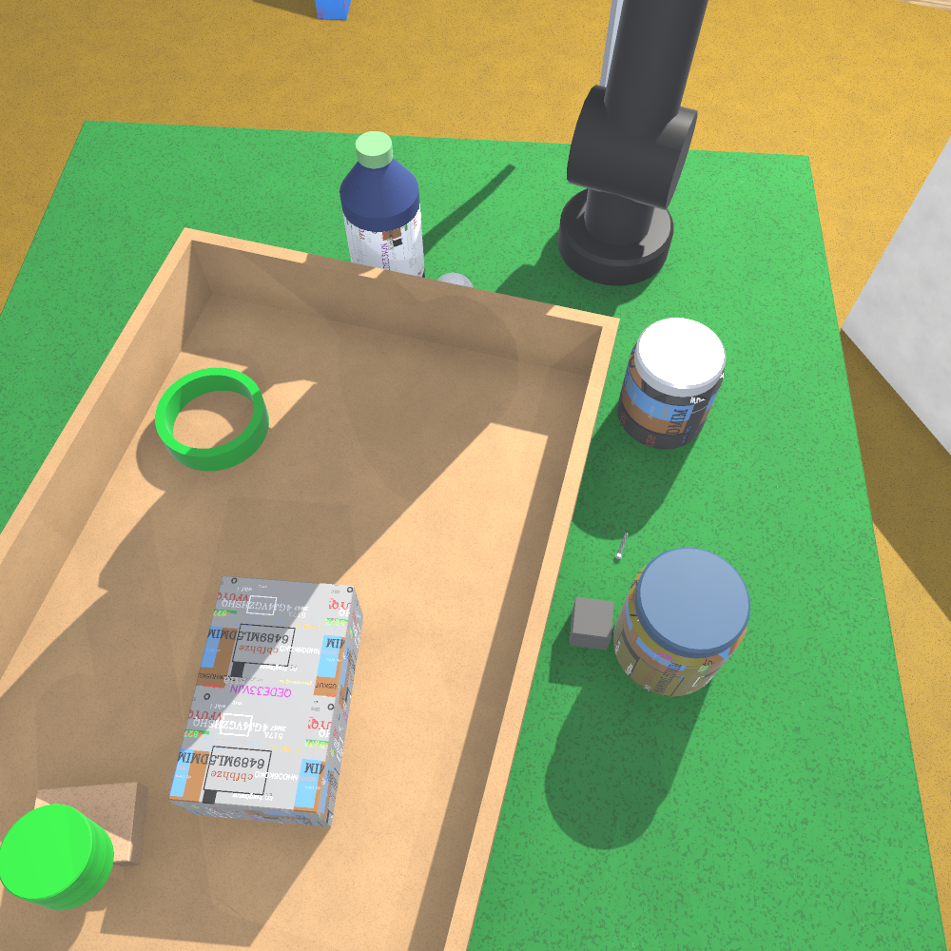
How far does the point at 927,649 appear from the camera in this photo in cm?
156.8

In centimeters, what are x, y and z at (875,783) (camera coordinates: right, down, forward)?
(28.7, 22.0, 62.3)

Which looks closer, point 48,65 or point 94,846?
point 94,846

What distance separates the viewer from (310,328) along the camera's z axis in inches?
32.35

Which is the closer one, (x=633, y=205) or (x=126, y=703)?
(x=126, y=703)

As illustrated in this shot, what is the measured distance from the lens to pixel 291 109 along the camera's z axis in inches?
90.05

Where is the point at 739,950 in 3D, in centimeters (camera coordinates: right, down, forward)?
(17.3, 31.2, 57.1)

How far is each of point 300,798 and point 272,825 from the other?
72 mm

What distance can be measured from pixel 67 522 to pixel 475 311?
14.90 inches

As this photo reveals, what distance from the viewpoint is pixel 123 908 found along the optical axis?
579 millimetres

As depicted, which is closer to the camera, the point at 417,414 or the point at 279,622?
the point at 279,622

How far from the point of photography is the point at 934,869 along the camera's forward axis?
54.68 inches

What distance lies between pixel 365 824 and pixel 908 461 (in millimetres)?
1524

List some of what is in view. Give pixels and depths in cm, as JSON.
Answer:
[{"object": "block", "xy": [591, 623], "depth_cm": 65.1}, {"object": "cylinder", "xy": [55, 858], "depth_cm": 52.4}]

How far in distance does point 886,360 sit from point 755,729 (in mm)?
1430

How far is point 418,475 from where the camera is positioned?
0.74 metres

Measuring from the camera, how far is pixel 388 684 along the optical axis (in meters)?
0.65

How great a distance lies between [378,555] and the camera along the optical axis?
706 mm
